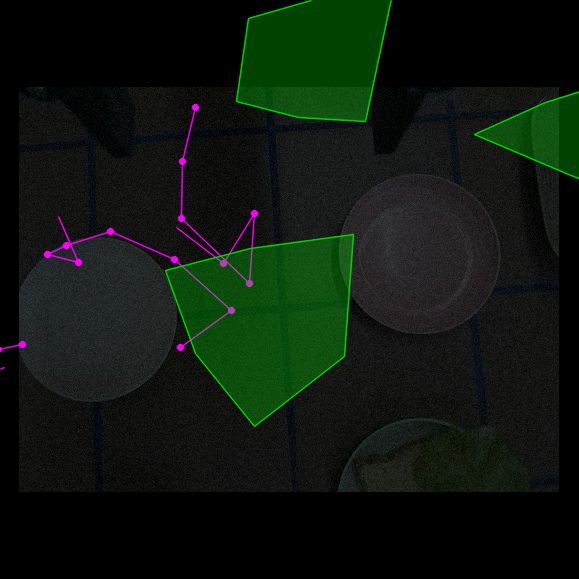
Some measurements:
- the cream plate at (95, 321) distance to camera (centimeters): 50.3
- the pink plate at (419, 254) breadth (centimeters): 20.5
